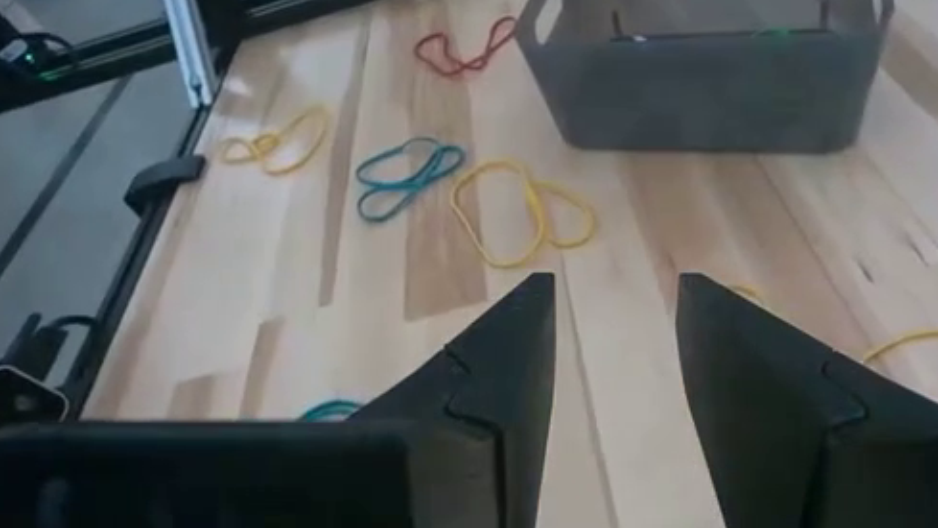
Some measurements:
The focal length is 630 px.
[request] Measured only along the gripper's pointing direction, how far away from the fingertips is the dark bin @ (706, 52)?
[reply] around 21.3 centimeters
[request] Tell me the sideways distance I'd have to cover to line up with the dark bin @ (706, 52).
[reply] right by 6.0 centimeters
